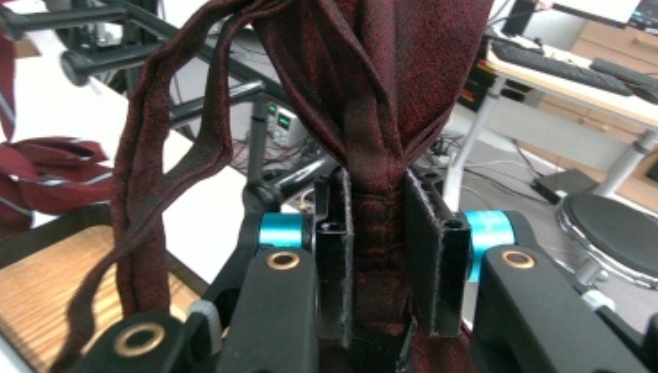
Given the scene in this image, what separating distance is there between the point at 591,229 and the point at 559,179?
120.5cm

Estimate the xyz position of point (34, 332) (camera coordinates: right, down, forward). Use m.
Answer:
(-0.174, 0.087, 0.231)

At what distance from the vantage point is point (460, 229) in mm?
72

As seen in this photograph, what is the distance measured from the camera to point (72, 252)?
27.9 cm

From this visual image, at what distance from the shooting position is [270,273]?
6.1 cm

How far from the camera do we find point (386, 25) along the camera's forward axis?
0.08 metres

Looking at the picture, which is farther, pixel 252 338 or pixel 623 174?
pixel 623 174

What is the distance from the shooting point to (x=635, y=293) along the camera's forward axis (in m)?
1.50

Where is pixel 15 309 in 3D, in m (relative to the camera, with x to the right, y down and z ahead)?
(-0.192, 0.075, 0.239)

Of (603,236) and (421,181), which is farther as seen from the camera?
(603,236)

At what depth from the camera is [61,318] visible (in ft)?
0.79

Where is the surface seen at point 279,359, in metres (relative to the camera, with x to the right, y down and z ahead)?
(-0.006, 0.021, 0.047)

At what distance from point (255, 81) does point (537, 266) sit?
0.12 m

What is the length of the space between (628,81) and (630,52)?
2.515 feet

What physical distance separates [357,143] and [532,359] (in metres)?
0.05

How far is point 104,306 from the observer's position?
0.25m

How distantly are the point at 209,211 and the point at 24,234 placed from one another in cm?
13.7

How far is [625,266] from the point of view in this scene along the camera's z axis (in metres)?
0.87

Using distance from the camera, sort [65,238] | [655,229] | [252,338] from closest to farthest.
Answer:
1. [252,338]
2. [65,238]
3. [655,229]

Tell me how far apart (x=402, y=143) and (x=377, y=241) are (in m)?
0.03

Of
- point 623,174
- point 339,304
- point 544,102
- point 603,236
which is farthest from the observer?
point 544,102

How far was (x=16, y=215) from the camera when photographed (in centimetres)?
26.2
